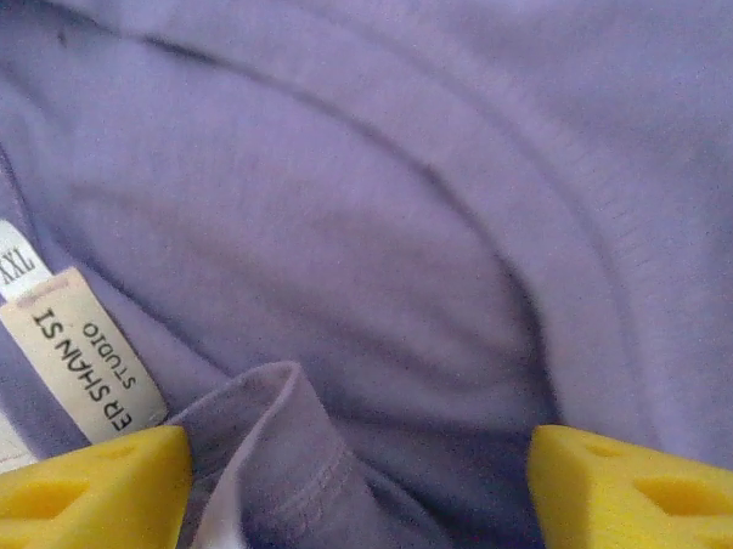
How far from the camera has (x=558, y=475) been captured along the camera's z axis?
8.3cm

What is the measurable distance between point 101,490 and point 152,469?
0.012 m

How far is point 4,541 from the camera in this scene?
5.7 centimetres

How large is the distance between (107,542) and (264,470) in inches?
0.91

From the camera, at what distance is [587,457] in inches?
3.00

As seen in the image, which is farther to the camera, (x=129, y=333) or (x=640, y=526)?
(x=129, y=333)

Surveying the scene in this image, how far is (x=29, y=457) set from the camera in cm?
13.6

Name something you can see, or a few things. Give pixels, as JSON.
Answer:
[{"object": "label", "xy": [84, 372]}]

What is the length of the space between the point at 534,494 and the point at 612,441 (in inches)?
0.82

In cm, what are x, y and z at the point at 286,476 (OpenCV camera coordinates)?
(-1.3, 3.3, 7.8)

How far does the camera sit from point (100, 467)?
0.072 meters

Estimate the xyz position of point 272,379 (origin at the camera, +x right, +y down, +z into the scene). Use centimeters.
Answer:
(-1.8, 2.0, 9.2)

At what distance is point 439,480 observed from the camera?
11.3 cm

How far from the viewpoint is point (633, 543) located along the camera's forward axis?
6.2cm

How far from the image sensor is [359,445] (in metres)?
0.113

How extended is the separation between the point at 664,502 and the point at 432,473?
0.052m

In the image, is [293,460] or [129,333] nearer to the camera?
[293,460]
